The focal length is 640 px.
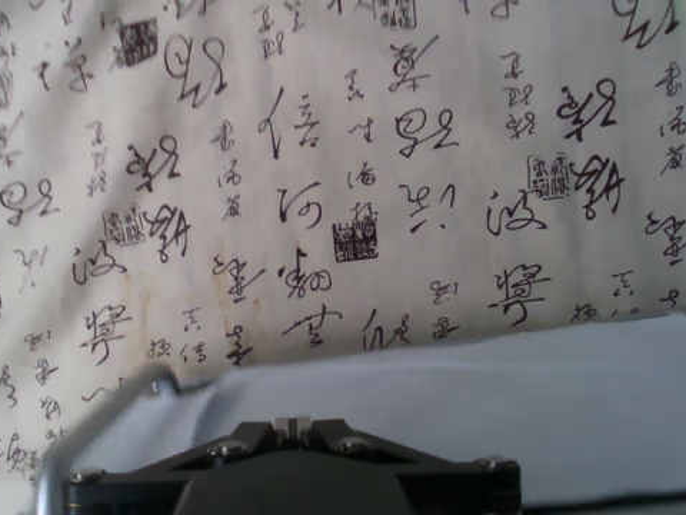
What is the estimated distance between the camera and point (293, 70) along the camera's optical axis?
445mm

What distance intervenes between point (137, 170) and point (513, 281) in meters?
0.277

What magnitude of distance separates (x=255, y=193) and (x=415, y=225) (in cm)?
11.6

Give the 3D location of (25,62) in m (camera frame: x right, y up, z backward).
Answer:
(-0.227, 0.139, -0.449)

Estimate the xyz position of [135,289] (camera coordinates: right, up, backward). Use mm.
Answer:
(-154, -24, -470)

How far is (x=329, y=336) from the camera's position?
18.39 inches

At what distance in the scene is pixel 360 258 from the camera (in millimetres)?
460

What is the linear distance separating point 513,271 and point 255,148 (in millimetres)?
200

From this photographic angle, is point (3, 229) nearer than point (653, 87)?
No

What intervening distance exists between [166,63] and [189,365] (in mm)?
219

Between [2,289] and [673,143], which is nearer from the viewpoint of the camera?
[673,143]

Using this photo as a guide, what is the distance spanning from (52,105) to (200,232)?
140 millimetres

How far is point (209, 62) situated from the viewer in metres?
0.446

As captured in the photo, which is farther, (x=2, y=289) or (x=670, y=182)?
(x=2, y=289)

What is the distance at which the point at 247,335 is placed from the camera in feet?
1.543

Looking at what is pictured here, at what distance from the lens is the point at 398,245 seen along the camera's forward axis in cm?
45.7

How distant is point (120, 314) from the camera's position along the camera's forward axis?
47.3 centimetres

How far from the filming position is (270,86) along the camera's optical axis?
0.448 metres

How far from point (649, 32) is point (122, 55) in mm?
354

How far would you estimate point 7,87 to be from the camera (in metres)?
0.454

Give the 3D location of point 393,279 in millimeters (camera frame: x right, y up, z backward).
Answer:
(36, -16, -460)
